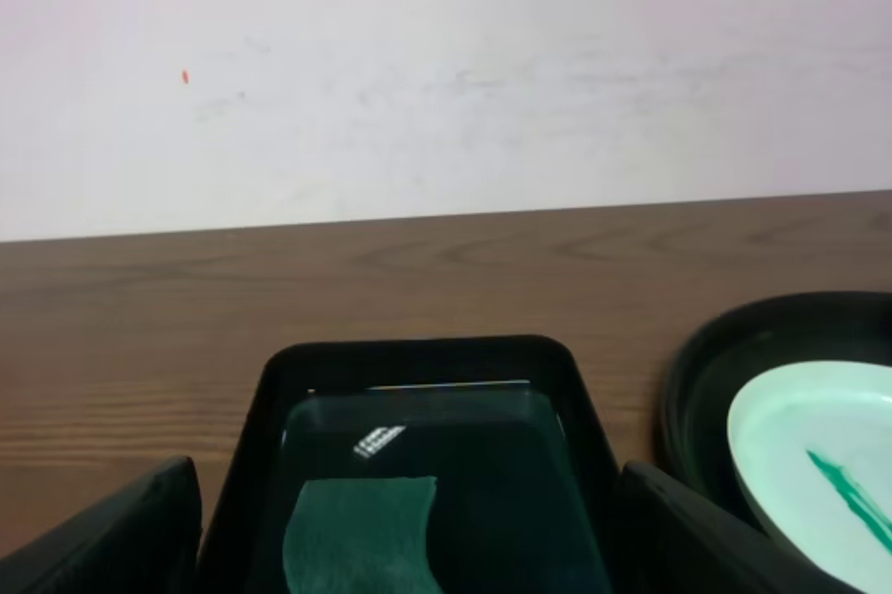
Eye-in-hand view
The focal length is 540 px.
Question: In which direction, right or left, would the round tray at (808, 327) travel across the frame if it were brought toward the middle?
Answer: left

Question: Ignoring the half of the frame that the part of the round tray at (808, 327) is missing from, which half remains to look at, right or left?
Answer: right

